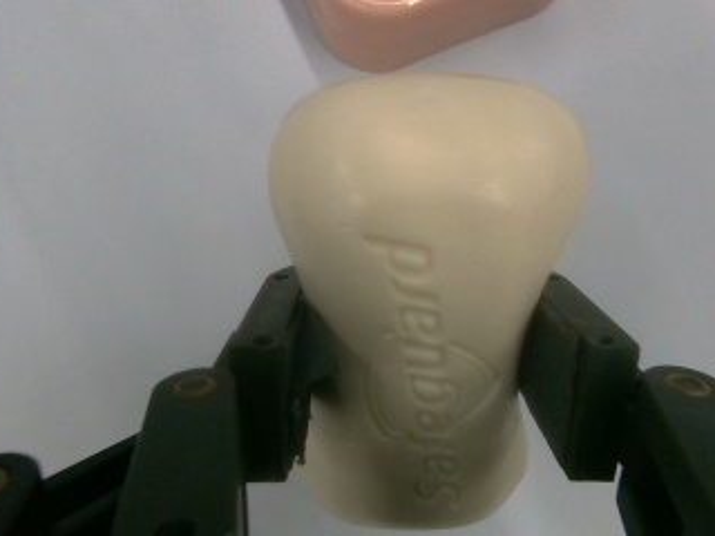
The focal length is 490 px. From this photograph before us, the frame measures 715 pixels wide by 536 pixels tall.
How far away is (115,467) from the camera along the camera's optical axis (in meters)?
0.066

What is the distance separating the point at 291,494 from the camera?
162 millimetres

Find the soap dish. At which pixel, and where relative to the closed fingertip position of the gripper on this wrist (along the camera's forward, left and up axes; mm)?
(421, 30), offset (22, -6, 73)

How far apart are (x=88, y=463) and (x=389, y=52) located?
5.01 inches

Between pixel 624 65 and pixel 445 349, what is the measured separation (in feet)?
0.432

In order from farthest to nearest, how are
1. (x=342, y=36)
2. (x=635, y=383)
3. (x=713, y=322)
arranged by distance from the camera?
(x=713, y=322)
(x=342, y=36)
(x=635, y=383)

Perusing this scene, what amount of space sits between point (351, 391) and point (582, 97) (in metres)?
0.128

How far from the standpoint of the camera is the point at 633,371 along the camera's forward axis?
0.070 meters

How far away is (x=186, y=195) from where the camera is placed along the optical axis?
15.6 centimetres

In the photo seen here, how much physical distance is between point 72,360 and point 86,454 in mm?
31

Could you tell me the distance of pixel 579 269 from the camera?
15.7 centimetres

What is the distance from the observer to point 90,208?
155 mm

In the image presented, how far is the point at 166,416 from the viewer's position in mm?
61

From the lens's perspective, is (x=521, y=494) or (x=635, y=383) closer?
(x=635, y=383)

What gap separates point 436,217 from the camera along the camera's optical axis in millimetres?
70

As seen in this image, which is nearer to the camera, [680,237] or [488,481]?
[488,481]

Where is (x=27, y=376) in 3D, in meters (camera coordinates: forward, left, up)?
(0.159, 0.107, -0.035)

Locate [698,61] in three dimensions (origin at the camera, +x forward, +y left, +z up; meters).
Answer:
(0.154, -0.111, 0.067)
